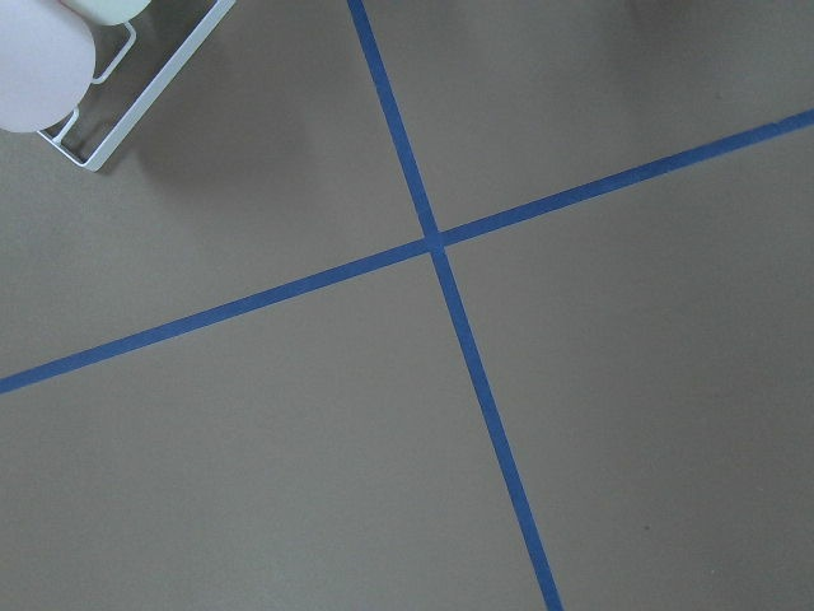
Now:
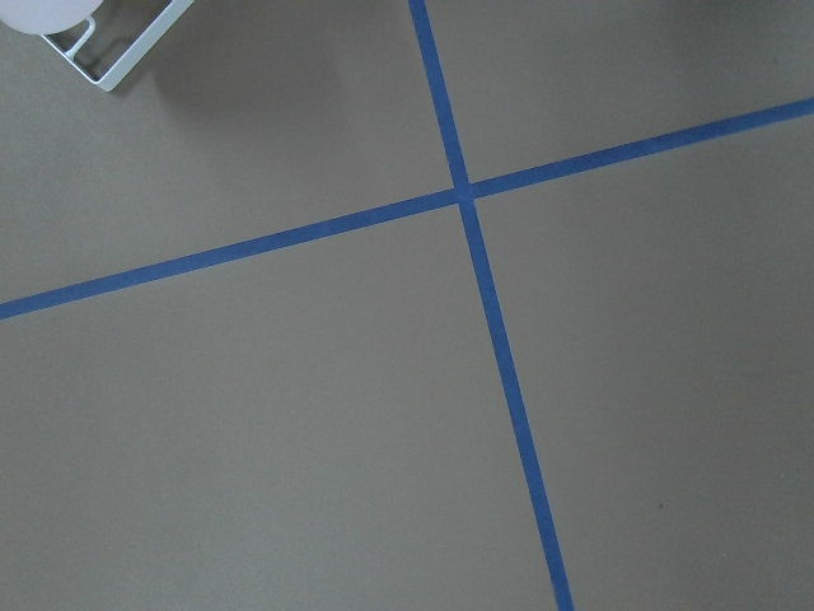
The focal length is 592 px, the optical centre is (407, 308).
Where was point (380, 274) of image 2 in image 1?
[361, 323]
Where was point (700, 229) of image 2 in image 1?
[660, 260]
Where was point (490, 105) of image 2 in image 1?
[452, 157]
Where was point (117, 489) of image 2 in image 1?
[124, 548]
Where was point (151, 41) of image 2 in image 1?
[132, 122]
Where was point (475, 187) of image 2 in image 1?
[444, 236]
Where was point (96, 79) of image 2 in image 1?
[83, 161]
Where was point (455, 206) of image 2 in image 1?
[427, 255]
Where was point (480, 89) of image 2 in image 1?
[442, 144]
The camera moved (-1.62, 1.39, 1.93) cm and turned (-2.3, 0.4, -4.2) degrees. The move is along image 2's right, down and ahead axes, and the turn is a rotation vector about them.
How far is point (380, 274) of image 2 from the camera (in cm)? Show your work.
Same point in image 1: (361, 323)
Lens distortion: small
With the camera's turn undone = (361, 323) rotated by (2.3, -0.4, 4.2) degrees = (357, 296)
Shift in x = 357 − 380 = -23 px
Pixels from centre = 357 − 407 = -50 px
Depth = (focal length × move right − pixels from centre × move ahead) / shift = (592 × (-1.62) − (-50) × 1.93) / (-23) = (-959.04 − (-96.5)) / (-23) = -862.54 / (-23) = 37.5 cm
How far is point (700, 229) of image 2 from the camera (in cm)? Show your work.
Same point in image 1: (660, 260)
Lens distortion: small
With the camera's turn undone = (660, 260) rotated by (2.3, -0.4, 4.2) degrees = (660, 255)
Shift in x = 660 − 700 = -40 px
Pixels from centre = 660 − 407 = 253 px
Depth = (focal length × move right − pixels from centre × move ahead) / shift = (592 × (-1.62) − 253 × 1.93) / (-40) = (-959.04 − 488.29) / (-40) = -1447.33 / (-40) = 36.2 cm
